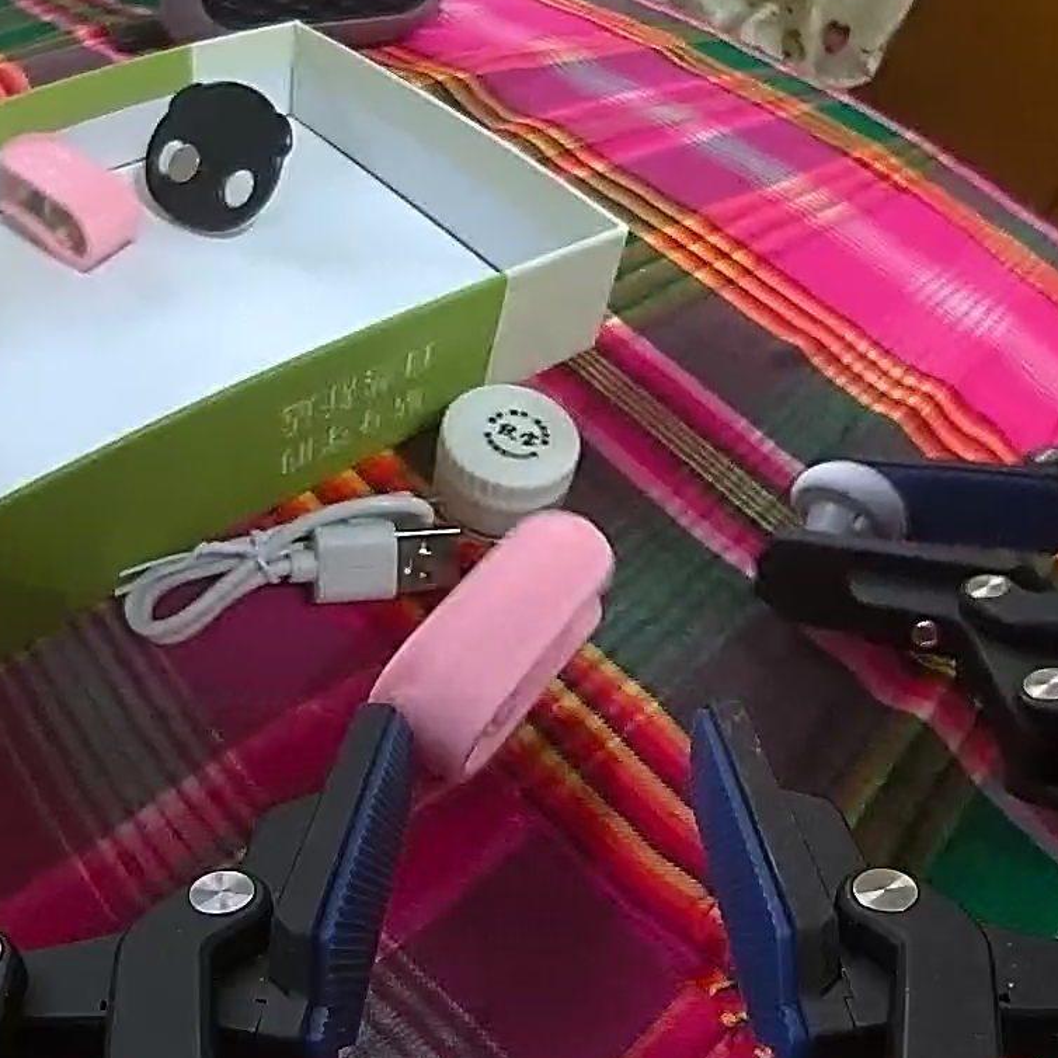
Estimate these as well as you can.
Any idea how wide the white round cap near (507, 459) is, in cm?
Probably around 2.5 centimetres.
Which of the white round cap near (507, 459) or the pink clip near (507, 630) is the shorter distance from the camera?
The closer one is the pink clip.
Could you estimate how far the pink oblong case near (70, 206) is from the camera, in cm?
That's 17.9 centimetres.
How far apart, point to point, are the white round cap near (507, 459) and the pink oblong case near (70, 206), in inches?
Somewhere around 5.0 inches.
